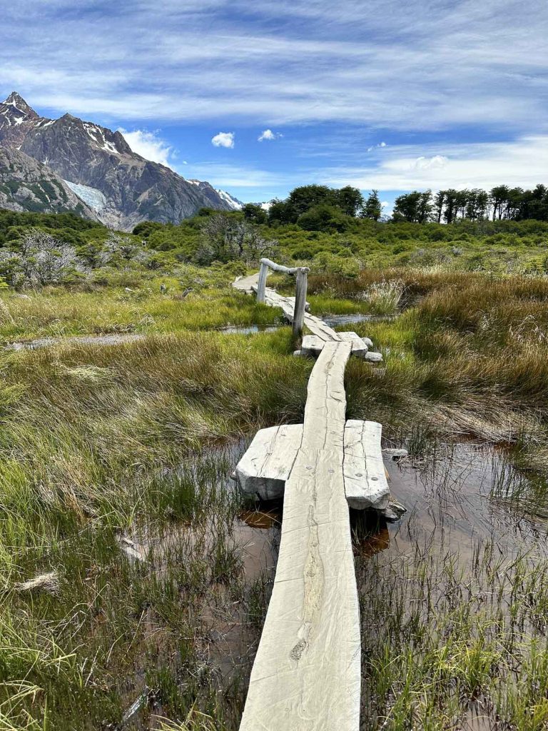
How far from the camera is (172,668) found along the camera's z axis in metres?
1.71

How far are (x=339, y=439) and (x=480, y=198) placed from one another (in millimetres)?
64822

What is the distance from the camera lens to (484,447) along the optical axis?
3775 millimetres

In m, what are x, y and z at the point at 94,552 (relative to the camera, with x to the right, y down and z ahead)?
(-1.06, 1.11, 2.30)

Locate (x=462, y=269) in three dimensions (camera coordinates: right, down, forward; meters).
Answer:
(7.21, -3.67, 14.84)

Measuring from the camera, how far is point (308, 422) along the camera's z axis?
3.53 meters

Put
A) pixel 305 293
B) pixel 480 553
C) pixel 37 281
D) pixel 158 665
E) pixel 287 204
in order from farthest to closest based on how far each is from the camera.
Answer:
pixel 287 204 > pixel 37 281 > pixel 305 293 > pixel 480 553 > pixel 158 665

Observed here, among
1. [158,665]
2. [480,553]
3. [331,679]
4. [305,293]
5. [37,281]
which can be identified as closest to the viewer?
[331,679]

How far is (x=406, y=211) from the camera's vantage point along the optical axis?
52.4 m

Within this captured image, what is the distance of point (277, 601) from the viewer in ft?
5.78

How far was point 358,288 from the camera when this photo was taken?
12055 millimetres

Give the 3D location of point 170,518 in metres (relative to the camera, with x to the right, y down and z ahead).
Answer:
(-0.73, 1.08, 2.74)

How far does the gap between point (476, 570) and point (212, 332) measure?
6131 mm

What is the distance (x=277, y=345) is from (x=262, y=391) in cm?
222

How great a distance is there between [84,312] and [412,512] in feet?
30.0

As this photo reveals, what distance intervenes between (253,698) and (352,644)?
430mm

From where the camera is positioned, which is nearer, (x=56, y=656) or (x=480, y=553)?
(x=56, y=656)

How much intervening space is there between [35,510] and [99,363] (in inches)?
124

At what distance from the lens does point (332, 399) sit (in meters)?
4.05

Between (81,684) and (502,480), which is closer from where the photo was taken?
(81,684)

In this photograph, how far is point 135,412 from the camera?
161 inches

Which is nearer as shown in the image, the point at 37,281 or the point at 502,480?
the point at 502,480

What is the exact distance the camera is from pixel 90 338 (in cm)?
792
